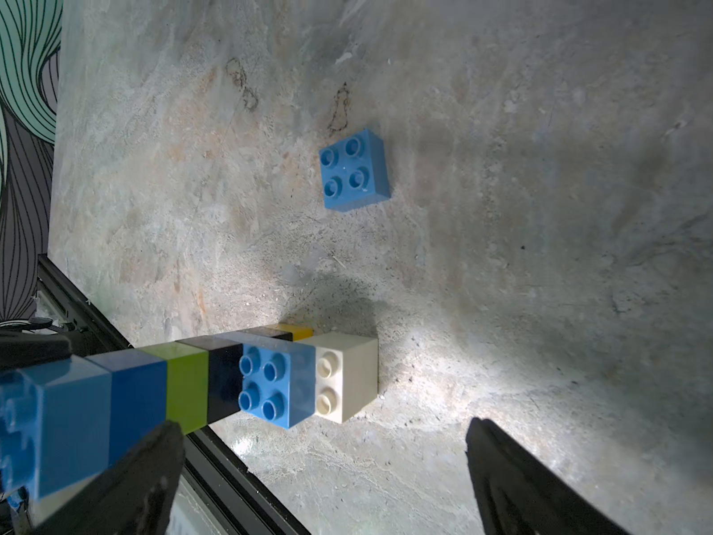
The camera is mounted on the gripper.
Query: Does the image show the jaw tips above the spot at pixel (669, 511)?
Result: Yes.
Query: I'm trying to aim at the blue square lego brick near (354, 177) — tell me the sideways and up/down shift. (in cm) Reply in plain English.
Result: The planar move that aligns the end effector with the blue square lego brick near (354, 177) is 1.7 centimetres to the right and 5.6 centimetres up.
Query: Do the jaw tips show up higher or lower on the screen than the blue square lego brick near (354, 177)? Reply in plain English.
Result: The jaw tips are lower in the picture.
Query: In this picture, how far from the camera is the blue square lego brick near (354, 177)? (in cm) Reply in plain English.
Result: In camera coordinates, the blue square lego brick near (354, 177) has a depth of 15.3 centimetres.
